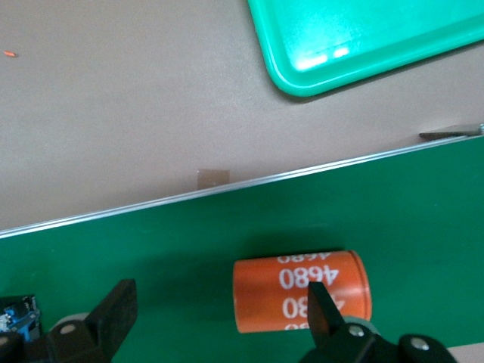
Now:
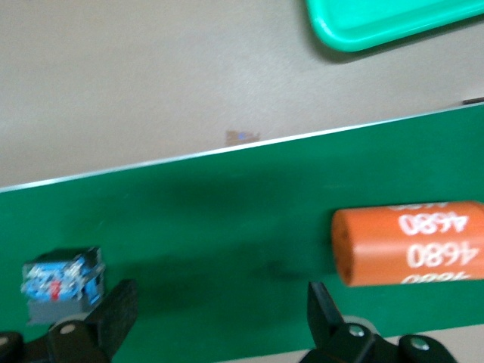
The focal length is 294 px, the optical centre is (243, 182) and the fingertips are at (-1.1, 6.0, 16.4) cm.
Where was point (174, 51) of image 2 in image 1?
[146, 97]
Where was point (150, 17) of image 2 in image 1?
[122, 68]
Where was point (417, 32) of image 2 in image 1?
[369, 76]
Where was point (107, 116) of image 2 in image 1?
[89, 158]
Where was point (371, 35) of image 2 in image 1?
[324, 80]
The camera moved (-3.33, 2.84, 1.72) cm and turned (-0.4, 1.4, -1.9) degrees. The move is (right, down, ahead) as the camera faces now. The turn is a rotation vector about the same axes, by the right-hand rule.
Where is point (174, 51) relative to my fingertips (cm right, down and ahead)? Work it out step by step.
Match in image 1: (146, 97)
Lens distortion: small
Without the rotation = (146, 97) rotated by (0.4, -1.4, 1.9) degrees = (141, 91)
Shift in y = 91 − 51 = 40 px
Pixels from centre = 91 − 182 = -91 px
Depth = (focal length × move down − pixels from centre × move ahead) ÷ shift = (294 × 2.84 − (-91) × 1.72) ÷ 40 = (834.96 − (-156.52)) ÷ 40 = 991.48 ÷ 40 = 24.8 cm
Right of the camera ≈ -5.9 cm
Down from the camera ≈ -11.2 cm
From the fingertips = (right, down, depth) − fingertips = (-5.9, -11.2, 24.8) − (-1.1, 6.0, 16.4) = (-4.8, -17.2, 8.4) cm
Would closing now pinch that exact spot? no
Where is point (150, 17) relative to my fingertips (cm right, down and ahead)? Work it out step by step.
Match in image 1: (122, 68)
Lens distortion: small
Without the rotation = (122, 68) rotated by (0.4, -1.4, 1.9) degrees = (117, 60)
Shift in y = 60 − 17 = 43 px
Pixels from centre = 60 − 182 = -122 px
Depth = (focal length × move down − pixels from centre × move ahead) ÷ shift = (294 × 2.84 − (-122) × 1.72) ÷ 43 = (834.96 − (-209.84)) ÷ 43 = 1044.8 ÷ 43 = 24.3 cm
Right of the camera ≈ -7.8 cm
Down from the camera ≈ -13.9 cm
From the fingertips = (right, down, depth) − fingertips = (-7.8, -13.9, 24.3) − (-1.1, 6.0, 16.4) = (-6.7, -19.9, 7.9) cm
Would closing now pinch that exact spot? no
